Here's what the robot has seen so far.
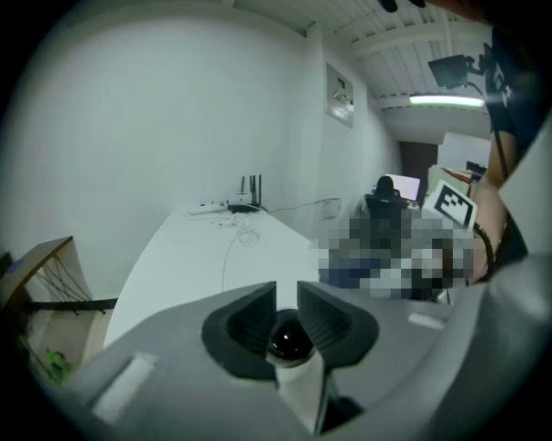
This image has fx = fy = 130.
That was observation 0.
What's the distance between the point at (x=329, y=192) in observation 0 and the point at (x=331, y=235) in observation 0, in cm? 47.8 centimetres
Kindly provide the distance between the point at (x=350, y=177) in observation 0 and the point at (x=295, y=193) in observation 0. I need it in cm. 64.9 centimetres
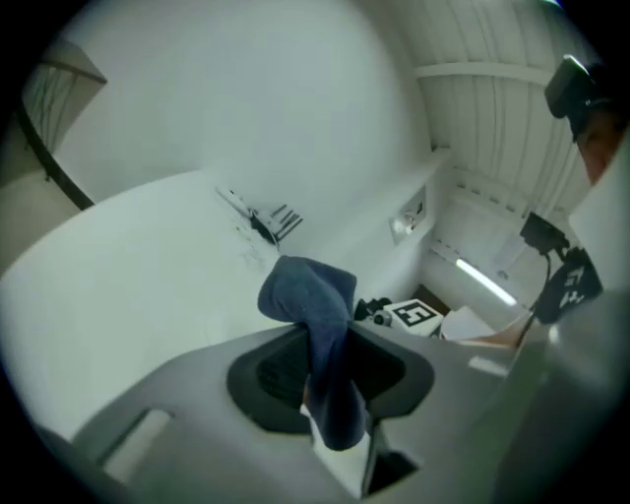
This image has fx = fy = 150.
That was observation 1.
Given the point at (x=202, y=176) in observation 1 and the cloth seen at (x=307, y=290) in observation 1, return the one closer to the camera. the cloth seen at (x=307, y=290) in observation 1
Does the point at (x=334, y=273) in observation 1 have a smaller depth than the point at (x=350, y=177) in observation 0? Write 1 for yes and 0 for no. 1
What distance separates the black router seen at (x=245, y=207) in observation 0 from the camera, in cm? 72.5 centimetres
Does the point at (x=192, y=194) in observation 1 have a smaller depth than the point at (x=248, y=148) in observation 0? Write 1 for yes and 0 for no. 1
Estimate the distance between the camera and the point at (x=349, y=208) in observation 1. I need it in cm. 117.9 centimetres
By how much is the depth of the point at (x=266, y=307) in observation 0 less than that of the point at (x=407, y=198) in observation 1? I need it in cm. 109.3 centimetres
